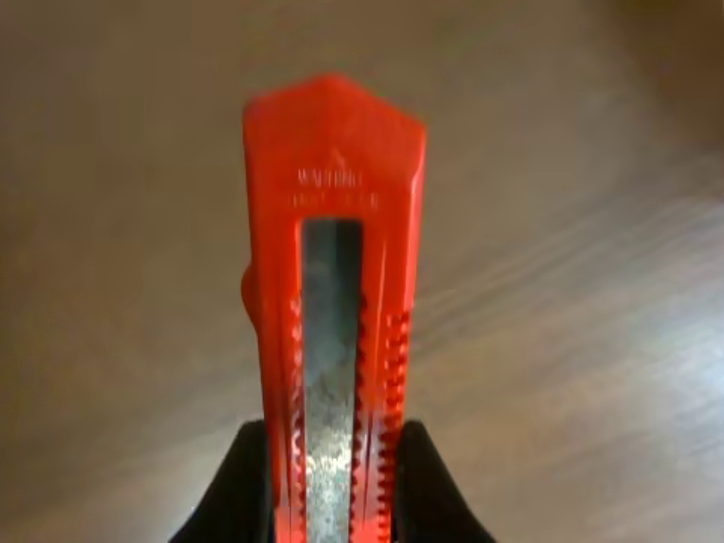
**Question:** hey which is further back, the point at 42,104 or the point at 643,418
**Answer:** The point at 643,418 is further away.

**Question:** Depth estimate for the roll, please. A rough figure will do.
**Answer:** I can't find the roll in this picture.

